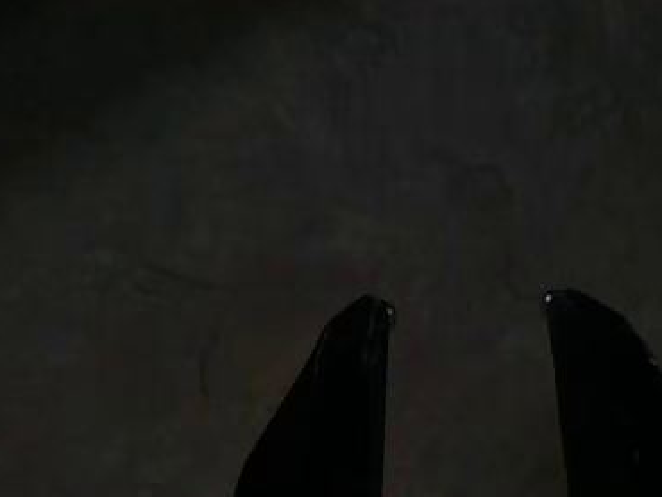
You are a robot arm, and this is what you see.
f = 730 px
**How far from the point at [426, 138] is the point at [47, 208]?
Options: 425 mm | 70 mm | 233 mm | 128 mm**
128 mm

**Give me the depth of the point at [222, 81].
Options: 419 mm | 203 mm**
203 mm

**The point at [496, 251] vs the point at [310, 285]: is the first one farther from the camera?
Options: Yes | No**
Yes

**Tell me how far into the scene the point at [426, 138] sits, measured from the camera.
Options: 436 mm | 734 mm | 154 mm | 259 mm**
259 mm

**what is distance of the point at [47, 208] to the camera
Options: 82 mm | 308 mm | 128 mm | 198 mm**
198 mm

